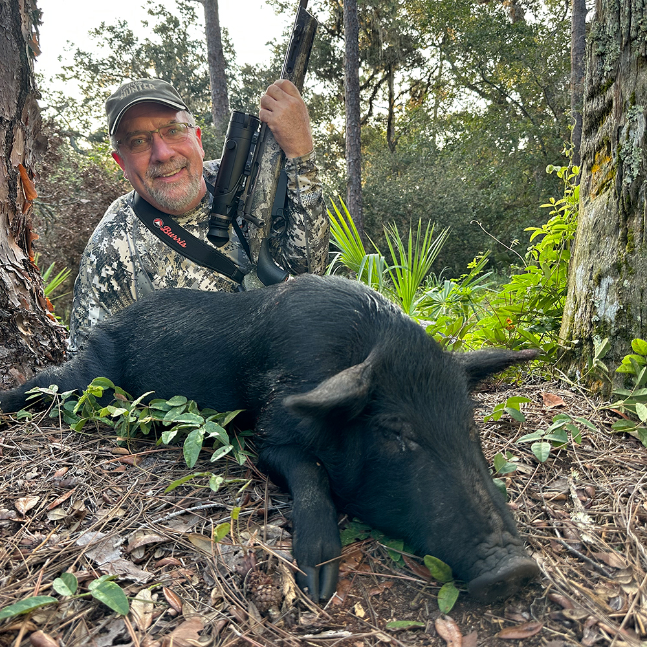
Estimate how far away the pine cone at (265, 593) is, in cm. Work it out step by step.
Edge pixels: (251, 569), (276, 607)
True span ≈ 4.5 cm
Apparent span = √((276 − 251)² + (607 − 569)²) = 45 px
Focal length ≈ 670 px
Distance = focal length × true span / apparent span = 670 × 4.5 / 45 = 67.0 cm
